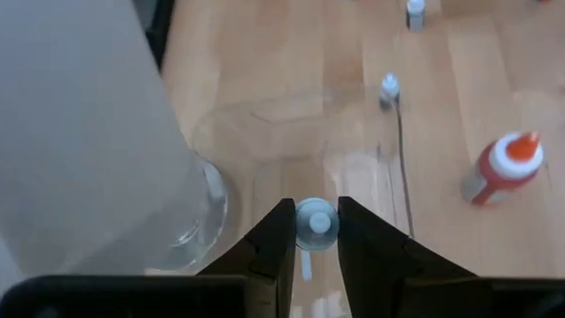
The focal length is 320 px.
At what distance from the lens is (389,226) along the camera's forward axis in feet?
0.266

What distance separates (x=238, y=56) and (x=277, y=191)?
210 millimetres

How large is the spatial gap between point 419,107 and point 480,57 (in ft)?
0.283

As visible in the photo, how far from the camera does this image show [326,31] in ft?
1.357

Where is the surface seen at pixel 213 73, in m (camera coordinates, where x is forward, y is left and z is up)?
(0.450, 0.098, 0.121)

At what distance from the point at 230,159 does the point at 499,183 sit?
0.895 ft

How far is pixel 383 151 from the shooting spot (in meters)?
0.330

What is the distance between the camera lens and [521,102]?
0.995 feet

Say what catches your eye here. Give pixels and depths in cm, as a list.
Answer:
- orange-red bottle (504, 167): 20.4 cm

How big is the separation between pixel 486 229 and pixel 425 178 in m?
0.067

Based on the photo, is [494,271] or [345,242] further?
[494,271]

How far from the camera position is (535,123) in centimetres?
29.2

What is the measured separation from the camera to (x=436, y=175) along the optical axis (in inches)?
11.97

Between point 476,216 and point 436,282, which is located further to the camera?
point 476,216

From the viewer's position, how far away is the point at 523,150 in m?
0.195

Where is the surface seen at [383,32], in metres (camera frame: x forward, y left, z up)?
(0.385, -0.124, 0.154)

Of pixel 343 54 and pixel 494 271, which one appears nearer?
pixel 494 271

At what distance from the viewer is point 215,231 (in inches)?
12.89
